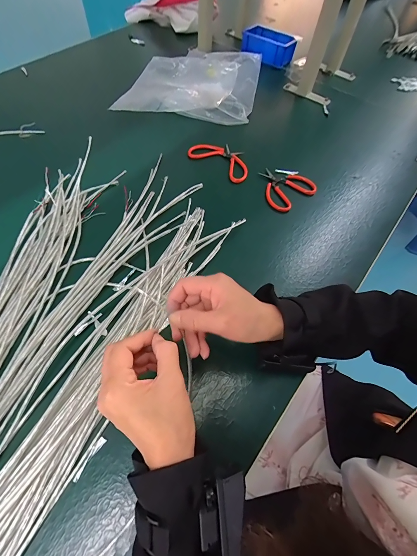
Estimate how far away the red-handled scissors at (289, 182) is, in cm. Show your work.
Edge pixels: (265, 190), (316, 190)
Real size parallel to the image plane ≈ 10.1 cm
Size in the image = 316 - 265 = 51 px
Focal length ≈ 270 px
Depth = focal length · real size / size in the image = 270 · 10.1 / 51 = 53.5 cm
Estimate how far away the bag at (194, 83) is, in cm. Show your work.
Edge pixels: (113, 103), (248, 121)
Real size parallel to the image plane ≈ 34.3 cm
Size in the image = √((248 - 113)² + (121 - 103)²) = 136 px
Depth = focal length · real size / size in the image = 270 · 34.3 / 136 = 68.1 cm
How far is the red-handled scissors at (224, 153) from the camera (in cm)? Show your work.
Edge pixels: (191, 146), (247, 177)
Real size parallel to the image plane ≈ 13.2 cm
Size in the image = √((247 - 191)² + (177 - 146)²) = 64 px
Depth = focal length · real size / size in the image = 270 · 13.2 / 64 = 55.7 cm
